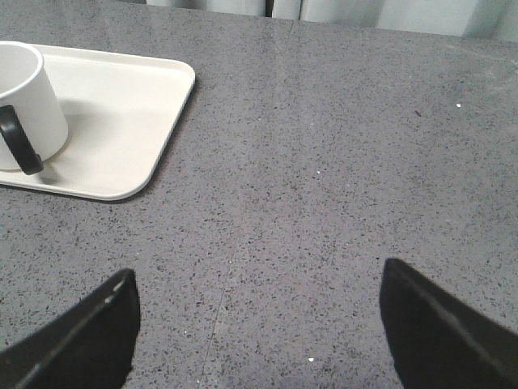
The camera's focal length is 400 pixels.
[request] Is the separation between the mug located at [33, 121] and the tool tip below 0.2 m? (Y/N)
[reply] N.
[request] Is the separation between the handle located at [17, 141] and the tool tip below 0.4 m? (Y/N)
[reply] Y.
